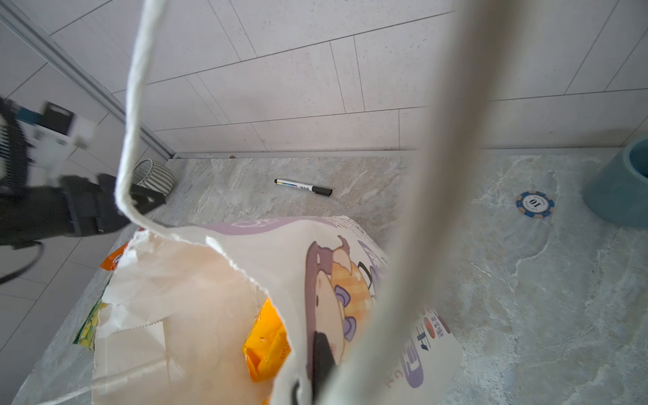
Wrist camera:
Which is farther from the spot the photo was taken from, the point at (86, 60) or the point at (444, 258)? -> The point at (86, 60).
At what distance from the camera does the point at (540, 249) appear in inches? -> ~11.7 inches.
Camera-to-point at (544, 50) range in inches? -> ~10.9 inches.
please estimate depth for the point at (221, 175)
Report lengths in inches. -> ~23.7 inches.
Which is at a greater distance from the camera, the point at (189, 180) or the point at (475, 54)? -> The point at (189, 180).
